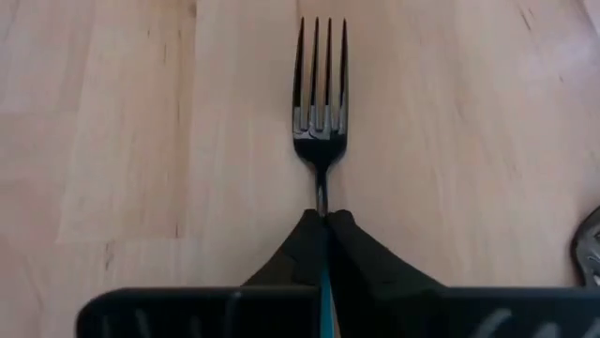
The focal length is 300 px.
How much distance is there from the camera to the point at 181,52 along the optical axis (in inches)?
4.59

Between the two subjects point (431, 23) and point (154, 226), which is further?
point (431, 23)

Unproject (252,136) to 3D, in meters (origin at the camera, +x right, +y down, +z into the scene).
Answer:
(-0.017, -0.012, 0.108)

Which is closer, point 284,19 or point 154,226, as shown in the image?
point 154,226

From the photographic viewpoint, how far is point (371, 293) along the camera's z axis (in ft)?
0.197

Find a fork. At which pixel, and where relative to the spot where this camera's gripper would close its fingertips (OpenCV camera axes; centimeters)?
(321, 148), offset (-0.3, -2.6, -0.4)

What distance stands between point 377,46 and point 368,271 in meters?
0.092

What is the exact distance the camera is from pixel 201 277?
9.6 cm

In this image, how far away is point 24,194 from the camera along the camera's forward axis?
100 mm

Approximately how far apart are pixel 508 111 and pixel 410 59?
4.2 cm

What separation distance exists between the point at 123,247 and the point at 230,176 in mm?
41

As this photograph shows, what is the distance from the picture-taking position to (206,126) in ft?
0.357

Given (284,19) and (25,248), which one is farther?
(284,19)

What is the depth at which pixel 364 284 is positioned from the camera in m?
0.064

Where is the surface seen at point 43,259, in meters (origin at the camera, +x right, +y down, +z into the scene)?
(-0.081, 0.028, 0.095)

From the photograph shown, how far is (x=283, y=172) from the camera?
10.5 cm

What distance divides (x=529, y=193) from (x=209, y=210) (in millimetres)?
112

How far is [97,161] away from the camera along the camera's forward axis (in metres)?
0.104
